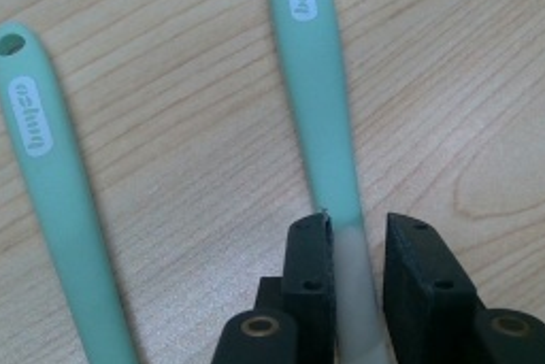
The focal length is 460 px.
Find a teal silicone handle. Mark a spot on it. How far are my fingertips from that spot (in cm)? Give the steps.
Where the fingertips would meet: pixel (348, 258), depth ≈ 11.4 cm
Teal silicone handle: pixel (43, 141), depth ≈ 11.6 cm
Ahead = object depth − fingertip depth = 11.6 − 11.4 = 0.2 cm
Right of the fingertips ≈ -7.7 cm
Down from the fingertips ≈ -2.9 cm
Straight-line distance = √(ahead² + right² + down²) = √(0.2² + (-7.7)² + (-2.9)²) = 8.2 cm
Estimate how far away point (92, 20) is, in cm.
13.5
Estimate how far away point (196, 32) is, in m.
0.133
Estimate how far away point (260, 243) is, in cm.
11.6
